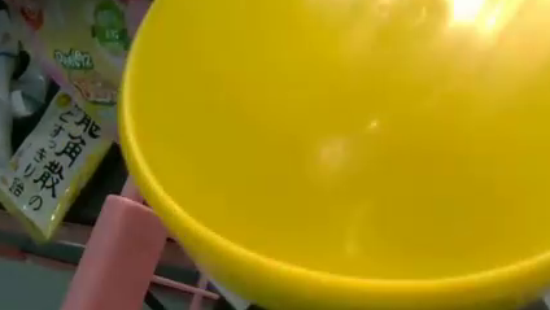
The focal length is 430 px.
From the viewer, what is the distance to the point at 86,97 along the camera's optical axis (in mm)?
369

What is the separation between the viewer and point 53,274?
3.597ft

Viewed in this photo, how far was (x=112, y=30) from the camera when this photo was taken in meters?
0.279

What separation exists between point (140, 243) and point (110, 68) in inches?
6.61

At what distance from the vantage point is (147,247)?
172 mm

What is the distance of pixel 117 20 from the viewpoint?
0.274 meters

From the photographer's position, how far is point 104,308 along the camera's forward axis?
0.525 ft

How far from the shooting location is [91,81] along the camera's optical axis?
33.6 centimetres

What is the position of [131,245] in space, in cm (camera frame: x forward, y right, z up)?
(16.9, -5.4, -3.5)

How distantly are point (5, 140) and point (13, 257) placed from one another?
2.221 ft

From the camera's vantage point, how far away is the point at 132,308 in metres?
0.167

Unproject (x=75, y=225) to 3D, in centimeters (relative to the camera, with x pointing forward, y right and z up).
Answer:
(47.1, -20.7, -7.4)

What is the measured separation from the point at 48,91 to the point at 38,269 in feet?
2.338

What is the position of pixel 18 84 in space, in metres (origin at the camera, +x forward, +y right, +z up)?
(0.574, -0.313, 0.085)

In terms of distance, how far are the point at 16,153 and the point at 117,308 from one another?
436 mm

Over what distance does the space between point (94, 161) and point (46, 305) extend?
785 millimetres

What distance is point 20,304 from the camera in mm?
1110
